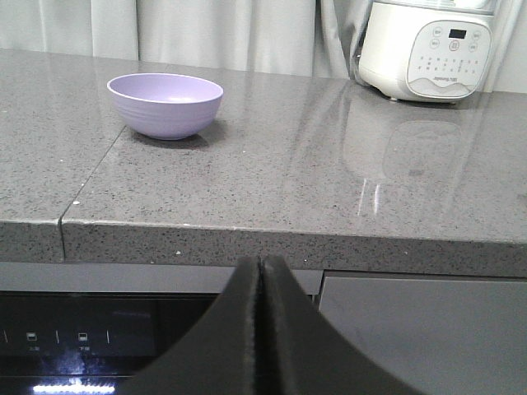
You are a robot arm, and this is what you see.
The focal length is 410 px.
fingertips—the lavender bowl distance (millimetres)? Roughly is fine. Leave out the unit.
354
